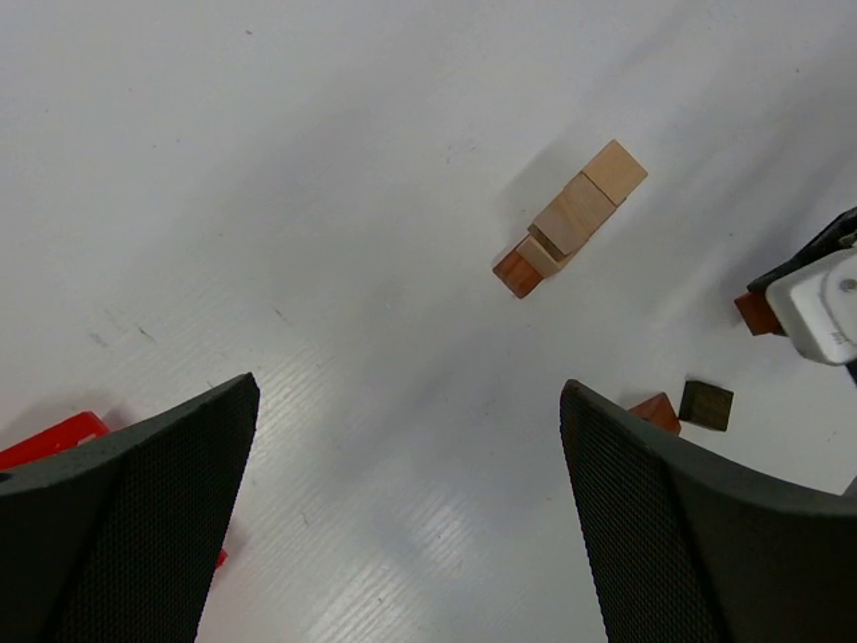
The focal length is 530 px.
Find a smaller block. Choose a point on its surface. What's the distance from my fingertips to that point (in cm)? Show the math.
Where the fingertips would meet: pixel (405, 387), depth ~ 14.9 cm
Smaller block: pixel (706, 402), depth ~ 37.0 cm
Ahead = object depth - fingertip depth = 37.0 - 14.9 = 22.1 cm
Right of the fingertips ~ 20.5 cm
Down from the fingertips ~ 3.8 cm
Total distance = sqrt(ahead**2 + right**2 + down**2) = sqrt(22.1**2 + 20.5**2 + 3.8**2) = 30.4 cm
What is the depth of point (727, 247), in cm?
40.4
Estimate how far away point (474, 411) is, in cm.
36.1
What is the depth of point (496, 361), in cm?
36.8
